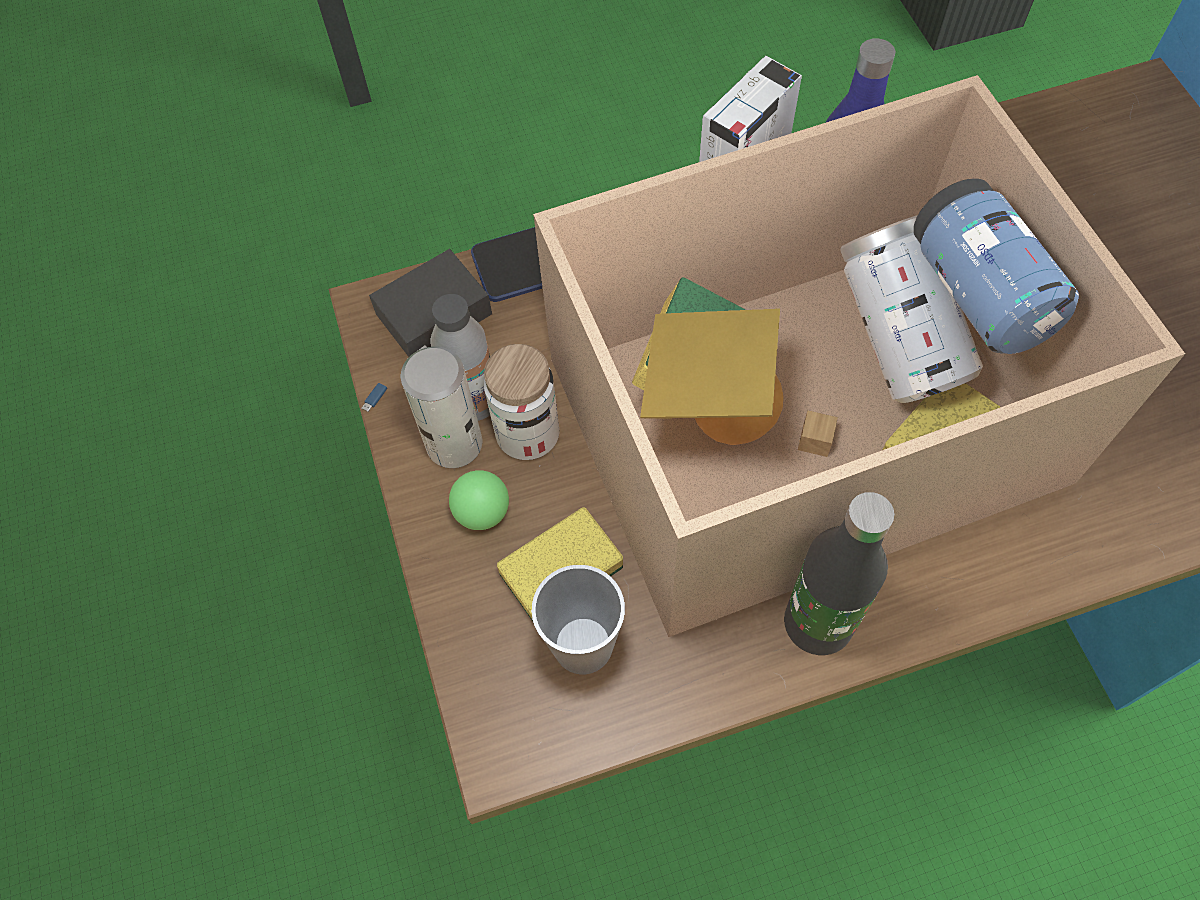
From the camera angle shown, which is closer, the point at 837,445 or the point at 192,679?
the point at 837,445

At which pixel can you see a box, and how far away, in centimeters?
(418,296), 106.0 centimeters

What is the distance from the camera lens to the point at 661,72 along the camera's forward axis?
7.913ft

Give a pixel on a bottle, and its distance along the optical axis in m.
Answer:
[840,578], 0.786 m

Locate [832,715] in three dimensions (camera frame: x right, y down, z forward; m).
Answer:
(0.375, 0.428, 1.754)

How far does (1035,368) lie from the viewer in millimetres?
971

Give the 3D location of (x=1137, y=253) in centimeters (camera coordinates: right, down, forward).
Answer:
(54.6, -19.9, 110.3)

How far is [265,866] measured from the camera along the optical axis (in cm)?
167.1

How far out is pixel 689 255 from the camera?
38.53 inches

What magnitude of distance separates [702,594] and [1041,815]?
1104mm

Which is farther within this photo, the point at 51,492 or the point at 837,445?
the point at 51,492

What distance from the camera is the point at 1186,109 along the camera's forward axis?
1.190m

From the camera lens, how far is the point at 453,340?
92.4cm

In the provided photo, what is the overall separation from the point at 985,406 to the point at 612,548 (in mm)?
364

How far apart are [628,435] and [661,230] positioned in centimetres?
23.0

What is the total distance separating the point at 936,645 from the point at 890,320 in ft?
0.918

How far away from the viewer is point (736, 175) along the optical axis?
35.61 inches

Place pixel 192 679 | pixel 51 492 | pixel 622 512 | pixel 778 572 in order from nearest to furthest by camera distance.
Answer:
pixel 778 572 < pixel 622 512 < pixel 192 679 < pixel 51 492

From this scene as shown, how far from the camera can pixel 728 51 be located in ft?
7.992
